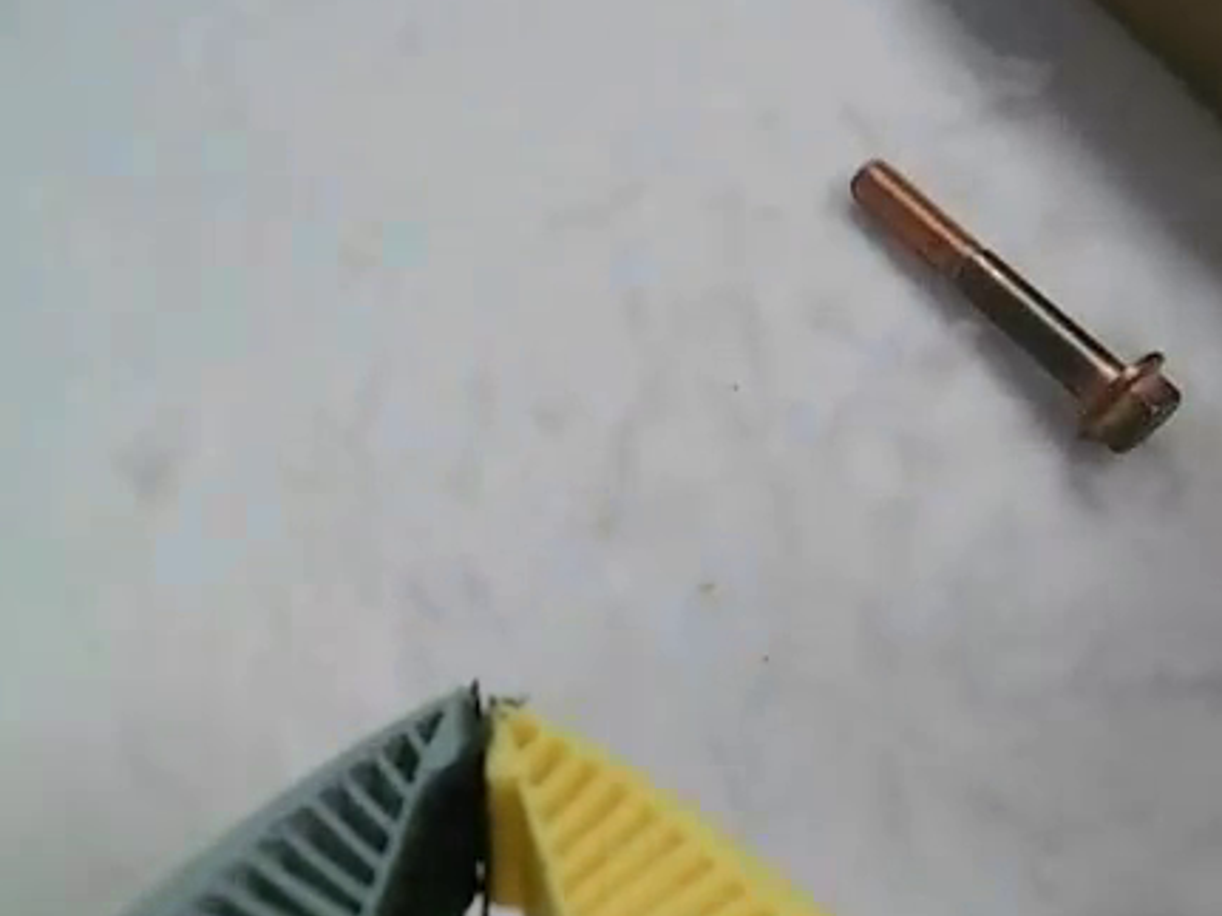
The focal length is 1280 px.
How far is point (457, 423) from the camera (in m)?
0.256
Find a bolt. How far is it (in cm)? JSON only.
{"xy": [1010, 307], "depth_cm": 23.5}
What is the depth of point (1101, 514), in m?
0.230
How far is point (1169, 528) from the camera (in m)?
0.227
